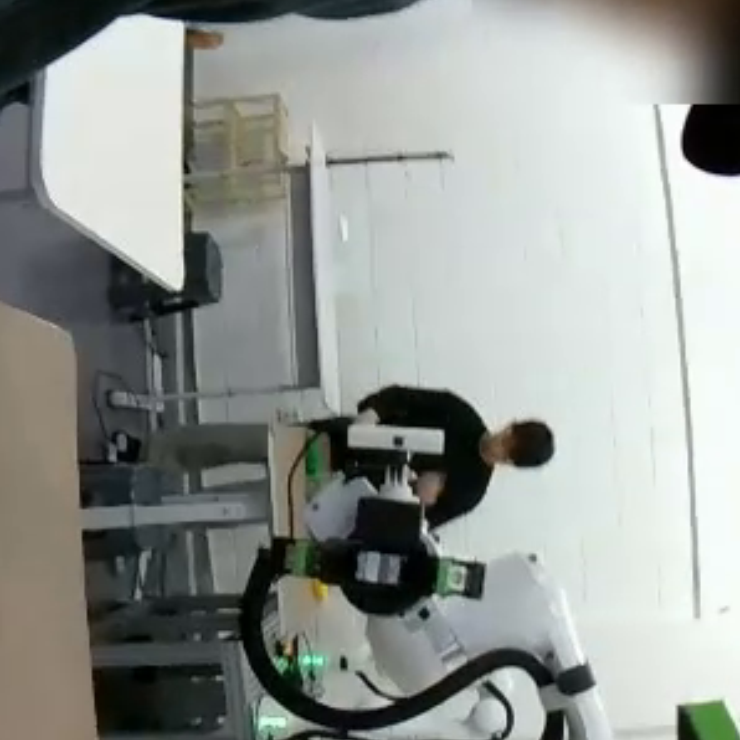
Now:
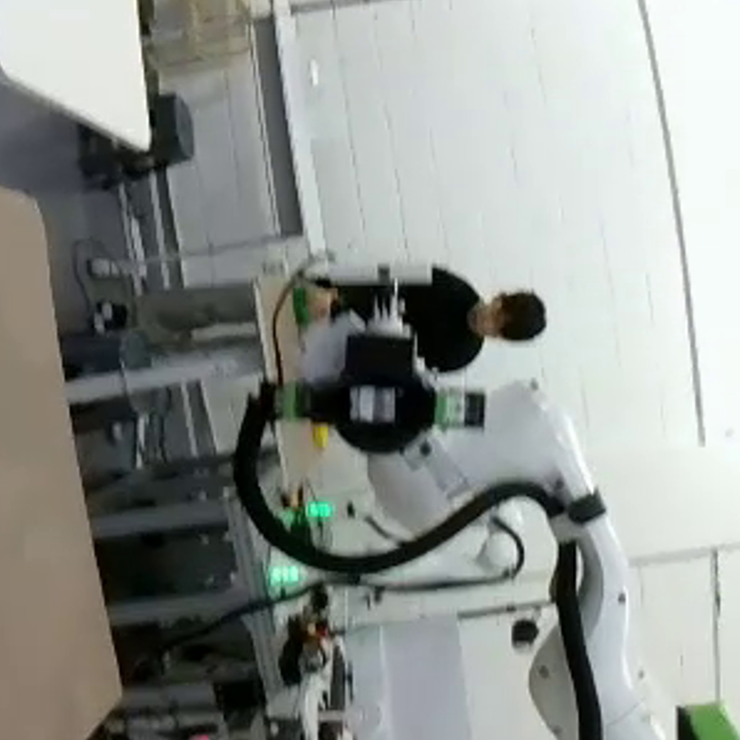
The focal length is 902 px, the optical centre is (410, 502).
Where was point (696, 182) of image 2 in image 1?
[707, 359]
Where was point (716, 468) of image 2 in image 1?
[710, 643]
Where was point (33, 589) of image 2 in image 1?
[32, 710]
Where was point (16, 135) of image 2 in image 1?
[47, 258]
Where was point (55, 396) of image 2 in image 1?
[70, 522]
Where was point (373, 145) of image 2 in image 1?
[395, 304]
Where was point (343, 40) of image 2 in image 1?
[375, 197]
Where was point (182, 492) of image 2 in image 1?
[178, 631]
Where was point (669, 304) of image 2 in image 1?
[673, 479]
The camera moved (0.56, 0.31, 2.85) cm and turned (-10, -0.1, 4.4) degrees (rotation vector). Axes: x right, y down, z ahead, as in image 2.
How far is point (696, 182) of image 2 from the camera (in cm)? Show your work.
Match in image 1: (707, 359)
Lens distortion: too large to triangulate
Estimated depth ≈ 335.5 cm
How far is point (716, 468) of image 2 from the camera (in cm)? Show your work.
Match in image 1: (710, 643)
Lens distortion: too large to triangulate
Estimated depth ≈ 354.3 cm
